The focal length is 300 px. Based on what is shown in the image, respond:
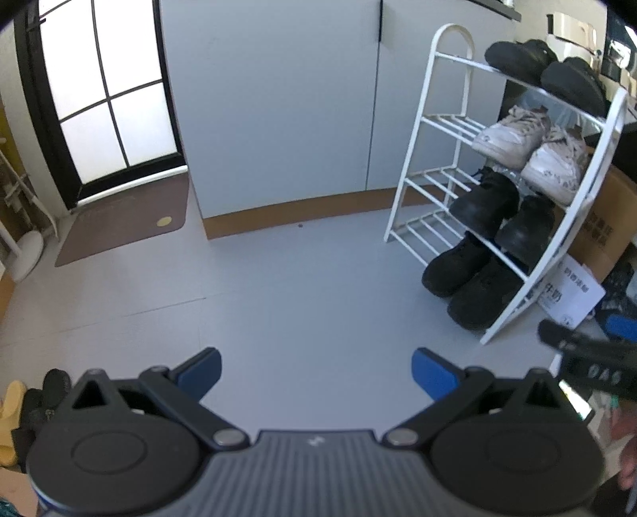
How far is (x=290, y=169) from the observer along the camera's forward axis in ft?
2.225

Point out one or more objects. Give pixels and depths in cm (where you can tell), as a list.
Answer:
- white four-tier shoe rack [418,167]
- yellow slipper [9,413]
- brown doormat [123,223]: 83.2 cm
- glass door [103,92]

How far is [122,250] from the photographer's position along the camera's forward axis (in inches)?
29.59

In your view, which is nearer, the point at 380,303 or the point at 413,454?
the point at 413,454

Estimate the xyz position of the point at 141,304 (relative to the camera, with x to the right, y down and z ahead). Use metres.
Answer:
(-0.430, 0.054, 0.630)

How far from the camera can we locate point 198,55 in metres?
0.416

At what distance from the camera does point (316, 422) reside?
475mm

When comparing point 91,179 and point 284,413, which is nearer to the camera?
point 284,413

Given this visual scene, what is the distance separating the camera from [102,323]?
1.932 feet

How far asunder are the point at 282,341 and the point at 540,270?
1.660 feet

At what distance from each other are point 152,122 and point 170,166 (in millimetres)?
197

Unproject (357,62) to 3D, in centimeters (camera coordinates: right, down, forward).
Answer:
(8.7, -48.0, 51.4)

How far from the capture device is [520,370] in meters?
0.522

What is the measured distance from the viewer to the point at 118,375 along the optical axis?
1.671ft

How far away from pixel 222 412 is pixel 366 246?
52.2cm

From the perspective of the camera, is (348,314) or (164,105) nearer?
(348,314)

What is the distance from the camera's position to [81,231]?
819 millimetres

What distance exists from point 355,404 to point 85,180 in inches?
48.70
